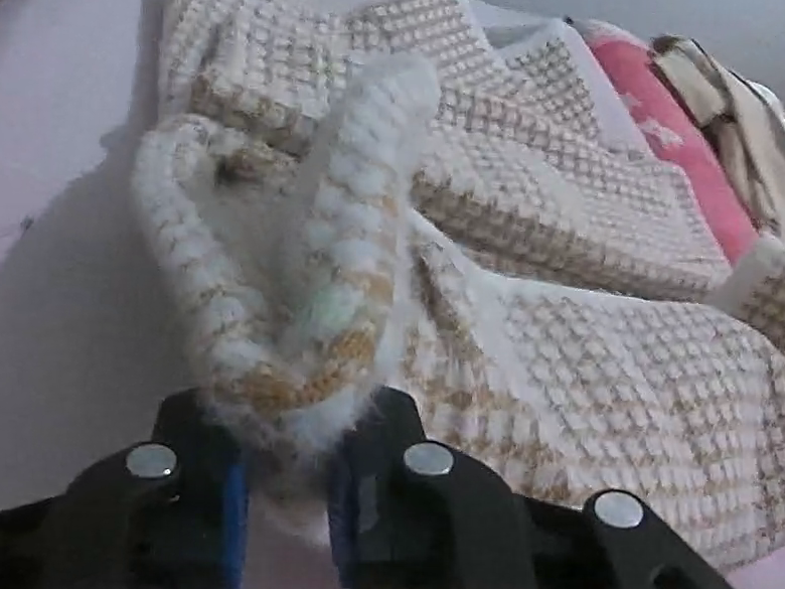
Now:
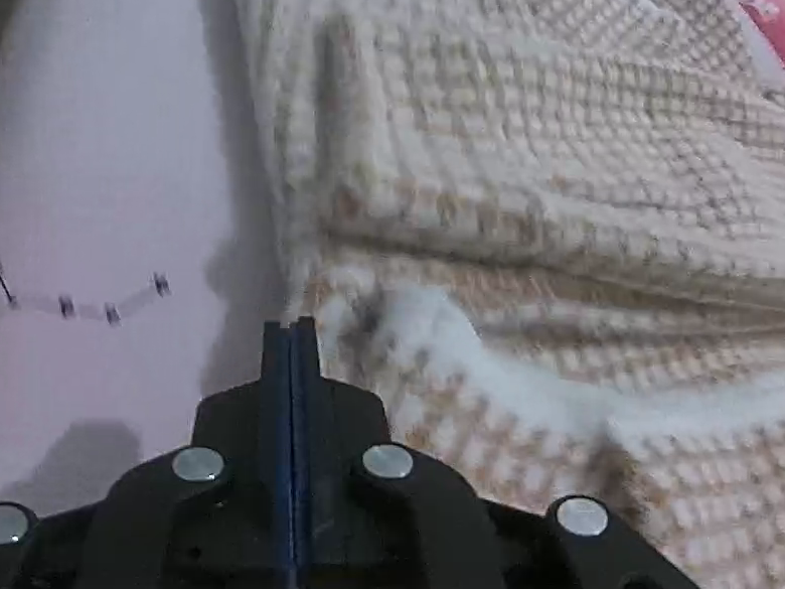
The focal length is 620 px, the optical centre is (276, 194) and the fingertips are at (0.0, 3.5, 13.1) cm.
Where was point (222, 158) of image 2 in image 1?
[129, 103]
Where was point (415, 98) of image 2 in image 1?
[267, 69]
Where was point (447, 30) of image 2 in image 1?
[303, 39]
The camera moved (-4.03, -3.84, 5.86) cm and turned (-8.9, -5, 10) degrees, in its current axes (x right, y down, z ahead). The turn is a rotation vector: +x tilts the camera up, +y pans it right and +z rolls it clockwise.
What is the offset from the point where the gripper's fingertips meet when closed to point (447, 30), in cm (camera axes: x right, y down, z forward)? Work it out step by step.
Same point in image 1: (303, 39)
Lens distortion: too large to triangulate
Depth by eye ≈ 24.6 cm
Right of the camera ≈ 7.2 cm
Down from the camera ≈ -6.8 cm
Offset = (right, down, depth) - fingertips = (7.2, -6.8, 24.6) - (0.0, 3.5, 13.1) = (7.2, -10.3, 11.5) cm
Between the fingers? no
